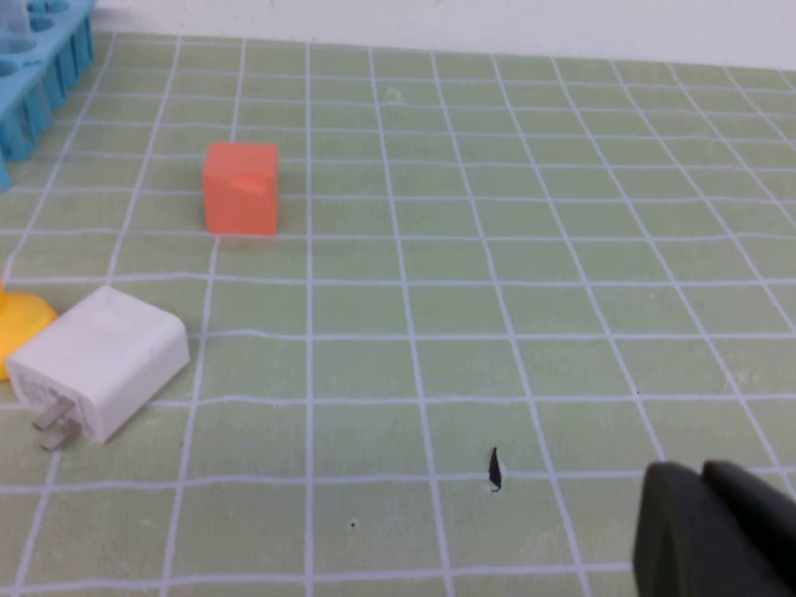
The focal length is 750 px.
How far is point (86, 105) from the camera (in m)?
0.512
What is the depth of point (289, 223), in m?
0.427
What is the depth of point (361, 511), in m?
0.288
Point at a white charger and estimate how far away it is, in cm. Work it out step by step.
Pixel: (95, 366)
Opposite edges: (60, 318), (134, 413)
Apparent span = sqrt((134 - 60)**2 + (413 - 318)**2) = 120 px
Physical span ~ 5.0 cm
Depth = focal length * physical span / apparent span = 750 * 5.0 / 120 = 31.2 cm
